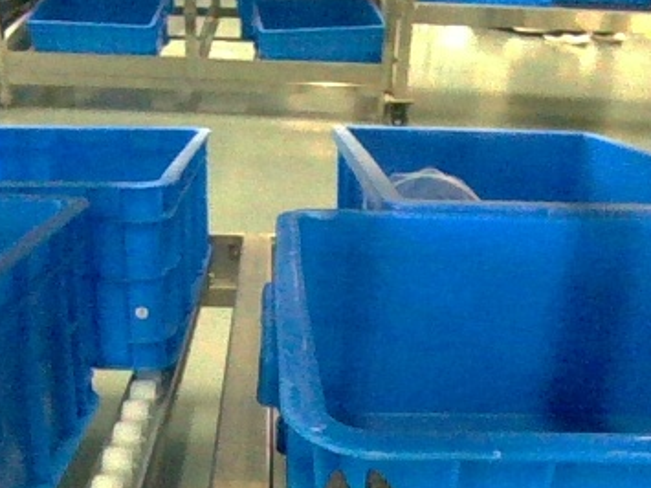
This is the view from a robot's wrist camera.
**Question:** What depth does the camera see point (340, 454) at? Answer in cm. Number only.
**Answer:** 21.5

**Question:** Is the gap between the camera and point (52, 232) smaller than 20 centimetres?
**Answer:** No

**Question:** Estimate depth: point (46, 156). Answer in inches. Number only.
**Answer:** 37.9

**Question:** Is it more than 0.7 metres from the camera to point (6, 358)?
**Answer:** No

